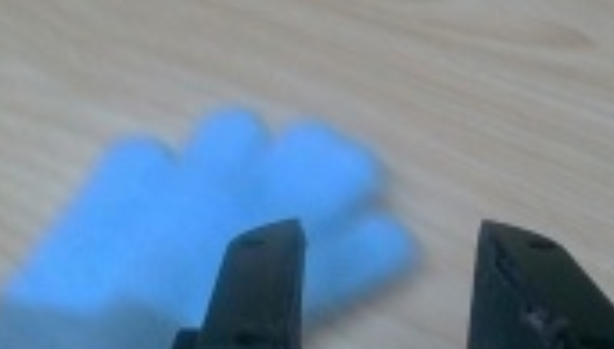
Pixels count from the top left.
Is the distance from the camera to the spot at pixel (x=184, y=73) smaller than the distance from the camera to the spot at pixel (x=342, y=271)? Write 1 for yes and 0 for no. 0
How far apart are the spot at pixel (x=184, y=73) and the spot at pixel (x=70, y=278) in real space, point to point (cm)? Number only. 8
Check if the spot at pixel (x=554, y=325) is closer to camera than the spot at pixel (x=113, y=109). Write 1 for yes and 0 for no. 1
how far the spot at pixel (x=310, y=116) from the spot at pixel (x=504, y=1)
(in cm) Number only. 8
